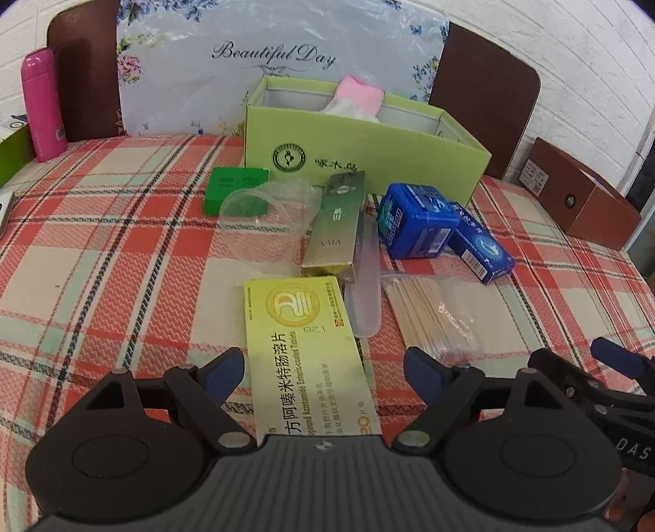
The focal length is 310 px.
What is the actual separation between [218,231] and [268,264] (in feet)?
0.195

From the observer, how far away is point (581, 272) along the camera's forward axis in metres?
0.342

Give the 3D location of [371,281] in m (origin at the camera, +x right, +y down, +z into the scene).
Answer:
(0.038, 0.003, 0.240)

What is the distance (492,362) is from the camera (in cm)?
21.4

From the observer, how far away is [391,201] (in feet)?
0.869

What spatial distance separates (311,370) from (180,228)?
177mm

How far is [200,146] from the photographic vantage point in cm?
35.8

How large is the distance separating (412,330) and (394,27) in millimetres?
398

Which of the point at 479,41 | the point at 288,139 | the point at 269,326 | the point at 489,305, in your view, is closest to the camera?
the point at 269,326

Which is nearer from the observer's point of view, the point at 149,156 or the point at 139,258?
the point at 139,258

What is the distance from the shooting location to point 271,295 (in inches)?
7.75

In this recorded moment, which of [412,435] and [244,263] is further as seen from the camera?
[244,263]

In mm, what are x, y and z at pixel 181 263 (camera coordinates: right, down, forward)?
(-114, -11, 226)

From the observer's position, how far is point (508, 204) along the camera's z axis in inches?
15.96

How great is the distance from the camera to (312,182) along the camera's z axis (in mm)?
323

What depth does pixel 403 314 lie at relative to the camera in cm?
22.9

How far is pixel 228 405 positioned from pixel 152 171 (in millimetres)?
285
